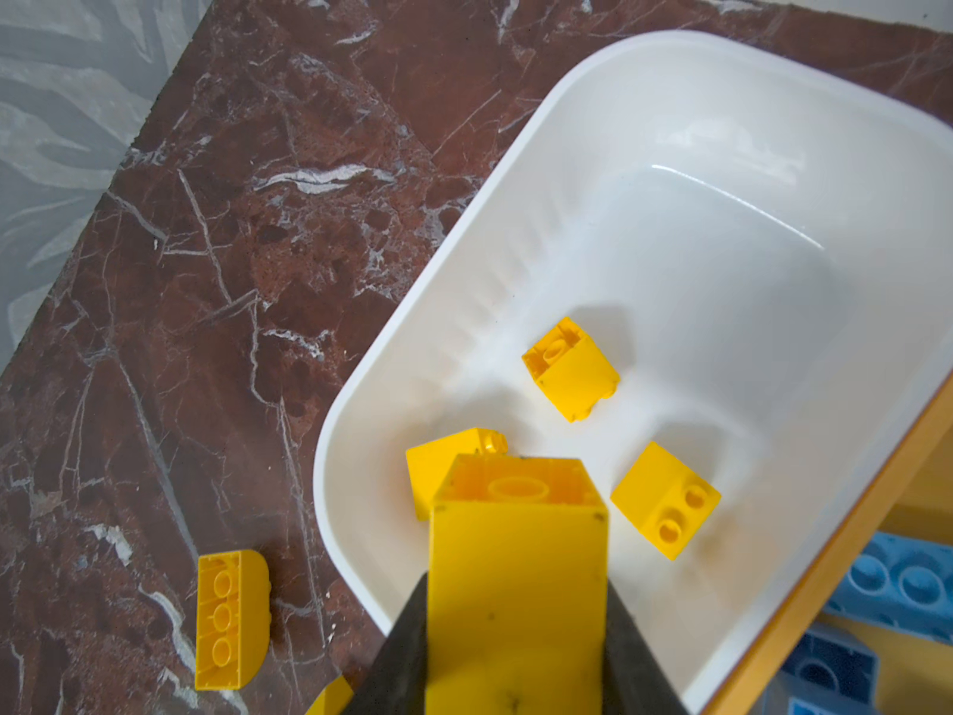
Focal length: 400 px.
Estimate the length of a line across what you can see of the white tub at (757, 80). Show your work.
True size: about 16.2 cm
Edge pixels: (454, 228), (849, 509)
Apparent size = sqrt((849 - 454)^2 + (509 - 228)^2) = 485 px
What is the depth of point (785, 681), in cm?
13.6
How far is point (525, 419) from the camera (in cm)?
21.4
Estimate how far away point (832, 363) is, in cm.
16.9
